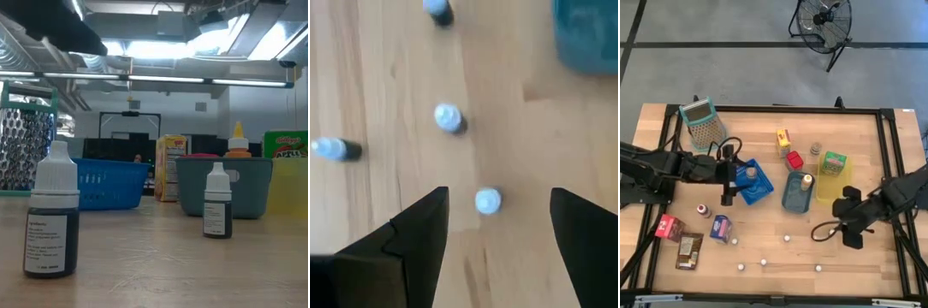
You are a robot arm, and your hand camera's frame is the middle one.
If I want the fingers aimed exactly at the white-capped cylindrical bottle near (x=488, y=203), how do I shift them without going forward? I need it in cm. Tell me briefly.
0.3 centimetres left and 4.1 centimetres down.
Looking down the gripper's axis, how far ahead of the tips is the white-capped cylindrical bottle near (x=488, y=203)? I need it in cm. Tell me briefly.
Close to 6.6 centimetres.
